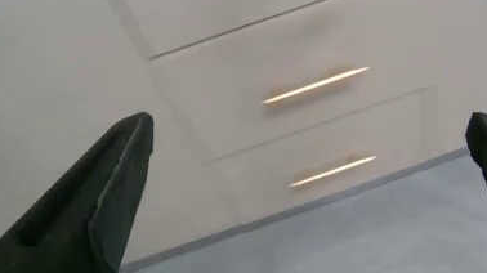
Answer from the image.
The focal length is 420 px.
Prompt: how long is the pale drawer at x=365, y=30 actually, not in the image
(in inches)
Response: around 16.1 in

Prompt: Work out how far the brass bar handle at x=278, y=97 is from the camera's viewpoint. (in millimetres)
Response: around 656 mm

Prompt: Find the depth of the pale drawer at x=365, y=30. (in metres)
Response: around 0.618 m

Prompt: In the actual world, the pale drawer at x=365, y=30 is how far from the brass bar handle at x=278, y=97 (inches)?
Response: around 6.4 in

